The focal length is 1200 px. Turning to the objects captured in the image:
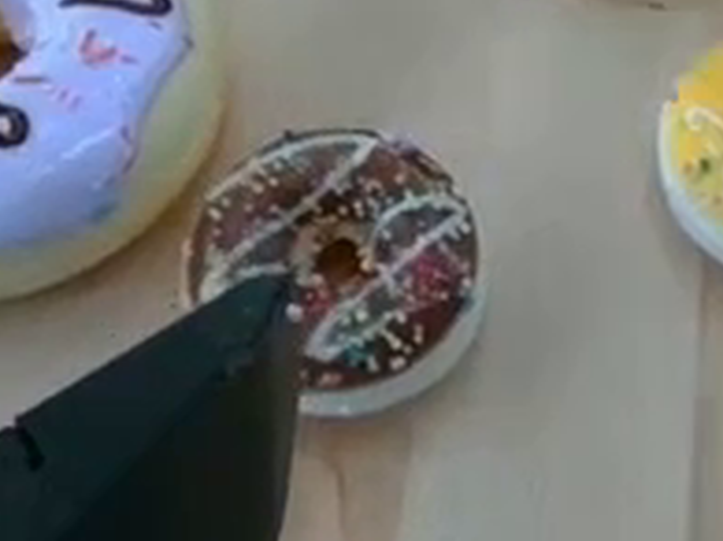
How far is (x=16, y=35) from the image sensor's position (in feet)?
0.70

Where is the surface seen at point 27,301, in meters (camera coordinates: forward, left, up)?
(0.209, 0.054, -0.005)

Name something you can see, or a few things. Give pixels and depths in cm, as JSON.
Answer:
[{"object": "small brown donut", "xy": [354, 253], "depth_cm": 19.0}]

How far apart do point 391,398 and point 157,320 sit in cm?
4.4

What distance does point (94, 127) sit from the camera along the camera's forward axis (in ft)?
0.63

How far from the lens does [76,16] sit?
0.20m

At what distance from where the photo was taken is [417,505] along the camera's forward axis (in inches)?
7.46

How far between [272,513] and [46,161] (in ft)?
0.34

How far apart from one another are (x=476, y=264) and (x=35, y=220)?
68 millimetres

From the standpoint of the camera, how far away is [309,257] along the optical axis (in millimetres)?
190

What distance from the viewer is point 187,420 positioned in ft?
0.26

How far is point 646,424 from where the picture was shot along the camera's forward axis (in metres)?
0.19

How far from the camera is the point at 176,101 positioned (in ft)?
0.65

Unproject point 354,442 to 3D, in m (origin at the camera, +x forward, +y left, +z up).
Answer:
(0.195, 0.000, -0.027)
